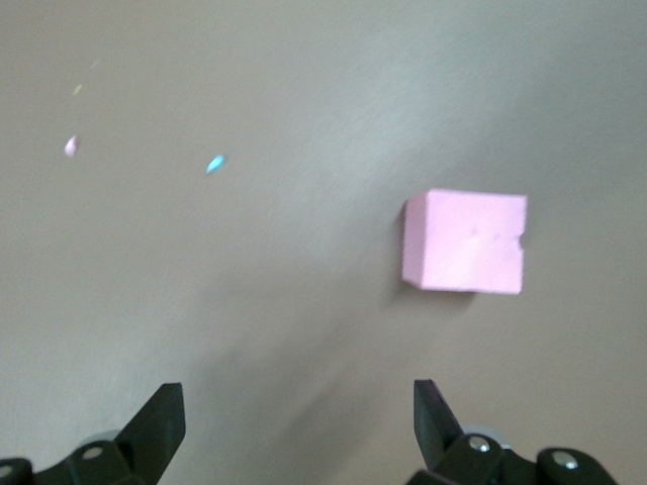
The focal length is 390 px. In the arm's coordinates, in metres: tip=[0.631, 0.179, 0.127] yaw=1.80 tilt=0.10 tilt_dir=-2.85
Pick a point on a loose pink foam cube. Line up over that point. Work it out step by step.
Loose pink foam cube: at (464, 240)
Going straight down, the gripper lands at: (311, 321)
Offset right in the image ≈ 0.097 m
Offset up in the image ≈ 0.059 m
Image right, in the arm's axes = (cos(yaw), sin(yaw)) = (cos(1.80), sin(1.80)) = (-0.227, 0.974)
Image up, in the arm's axes = (-sin(yaw), cos(yaw)) = (-0.974, -0.227)
Move = offset right × image right + offset up × image up = 0.097 × (-0.227, 0.974) + 0.059 × (-0.974, -0.227) = (-0.079, 0.081) m
New position = tip + move = (0.631, 0.179) + (-0.079, 0.081) = (0.552, 0.260) m
Length of the move = √((-0.079)² + 0.081²) = 0.113 m
Lined up before the move (within 0.02 m)? 0.113 ≥ 0.02, so no
